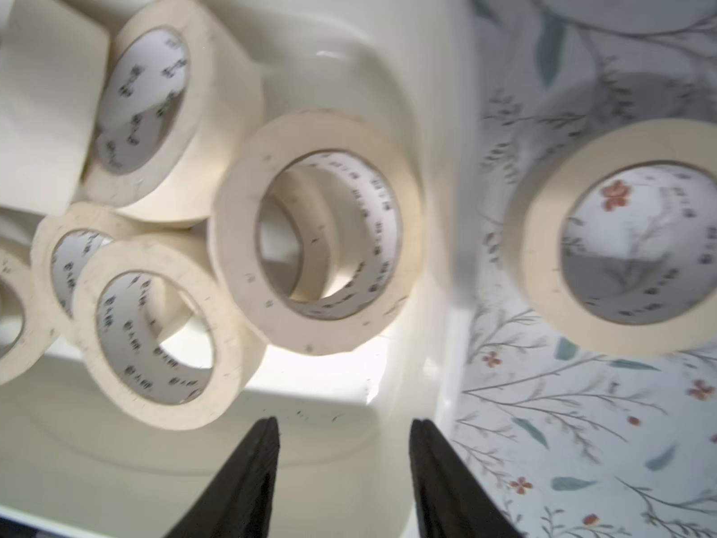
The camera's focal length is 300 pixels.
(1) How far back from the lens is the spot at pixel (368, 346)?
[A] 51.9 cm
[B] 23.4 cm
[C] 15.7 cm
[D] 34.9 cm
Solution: [B]
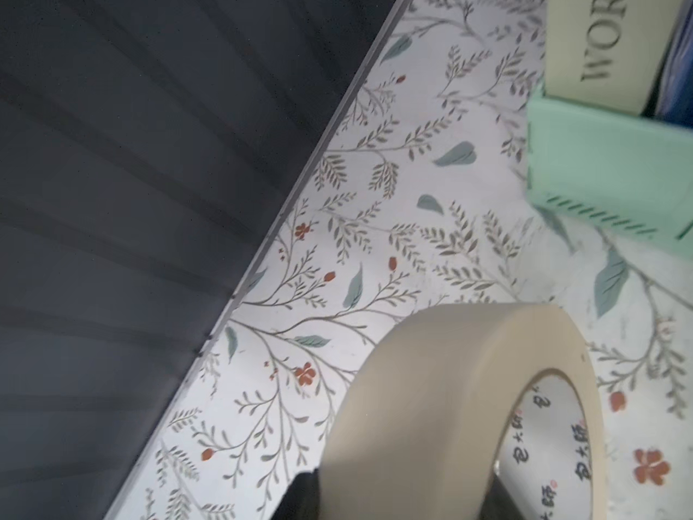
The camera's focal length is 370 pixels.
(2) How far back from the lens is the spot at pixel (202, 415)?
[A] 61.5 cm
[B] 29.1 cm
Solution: [B]
